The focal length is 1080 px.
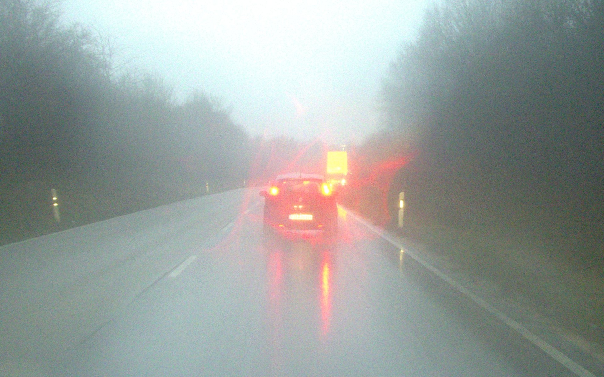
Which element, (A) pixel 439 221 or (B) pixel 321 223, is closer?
(B) pixel 321 223

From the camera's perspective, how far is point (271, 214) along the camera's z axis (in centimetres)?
2301

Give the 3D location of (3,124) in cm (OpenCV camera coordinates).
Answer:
(-1094, -220, 3974)

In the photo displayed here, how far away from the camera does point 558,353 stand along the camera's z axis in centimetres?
910

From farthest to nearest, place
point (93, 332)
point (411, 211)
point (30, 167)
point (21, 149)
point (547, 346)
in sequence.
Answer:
point (30, 167) > point (21, 149) > point (411, 211) > point (93, 332) > point (547, 346)

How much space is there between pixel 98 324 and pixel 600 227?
1687cm

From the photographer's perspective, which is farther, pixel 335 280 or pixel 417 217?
pixel 417 217

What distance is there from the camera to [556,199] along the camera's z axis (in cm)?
3956

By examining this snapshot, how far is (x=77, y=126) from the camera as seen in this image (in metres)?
51.8

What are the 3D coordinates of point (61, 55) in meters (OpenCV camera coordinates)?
(-10.00, -5.40, 45.14)

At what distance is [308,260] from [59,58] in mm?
25135

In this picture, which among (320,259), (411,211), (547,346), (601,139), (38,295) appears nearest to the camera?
(547,346)

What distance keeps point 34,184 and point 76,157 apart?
12534mm

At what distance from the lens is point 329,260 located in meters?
23.1

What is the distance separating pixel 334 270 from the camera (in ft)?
75.5

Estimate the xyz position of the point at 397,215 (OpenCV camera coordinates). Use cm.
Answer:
(262, 82, 2908)

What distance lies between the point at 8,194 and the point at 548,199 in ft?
63.4

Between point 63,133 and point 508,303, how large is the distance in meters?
37.2

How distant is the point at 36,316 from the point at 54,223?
18.1 meters

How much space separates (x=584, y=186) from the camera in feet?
84.8

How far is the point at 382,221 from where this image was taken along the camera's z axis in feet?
95.2

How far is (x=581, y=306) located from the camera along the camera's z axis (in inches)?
472

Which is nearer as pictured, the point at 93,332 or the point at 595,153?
the point at 93,332
